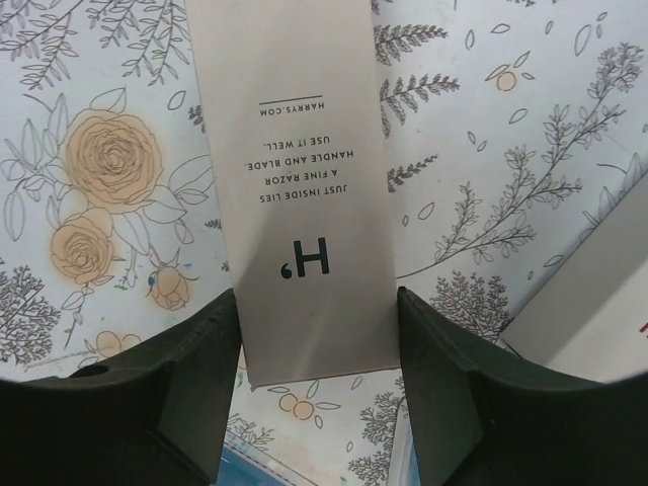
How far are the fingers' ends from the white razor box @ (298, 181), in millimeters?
Approximately 47 millimeters.
